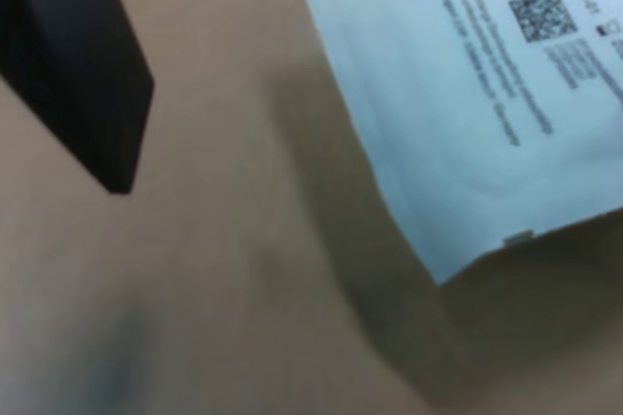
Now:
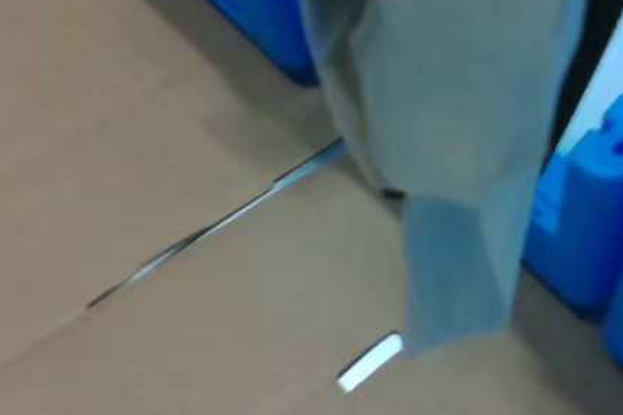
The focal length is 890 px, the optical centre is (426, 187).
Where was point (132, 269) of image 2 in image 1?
out of view
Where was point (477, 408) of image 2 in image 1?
out of view
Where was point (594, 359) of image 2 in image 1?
out of view
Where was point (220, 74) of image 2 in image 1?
out of view
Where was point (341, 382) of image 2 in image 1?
out of view
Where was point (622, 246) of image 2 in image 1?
out of view
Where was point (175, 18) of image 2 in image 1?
out of view
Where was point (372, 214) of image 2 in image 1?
out of view
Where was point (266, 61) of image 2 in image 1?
out of view
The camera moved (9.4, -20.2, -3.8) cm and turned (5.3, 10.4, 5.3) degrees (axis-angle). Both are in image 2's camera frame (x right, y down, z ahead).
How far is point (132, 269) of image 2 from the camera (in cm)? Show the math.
Match in image 1: out of view, so can't triangulate
Estimated depth ≈ 32.4 cm
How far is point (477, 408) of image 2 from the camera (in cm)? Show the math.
Match in image 1: out of view, so can't triangulate
Estimated depth ≈ 29.8 cm
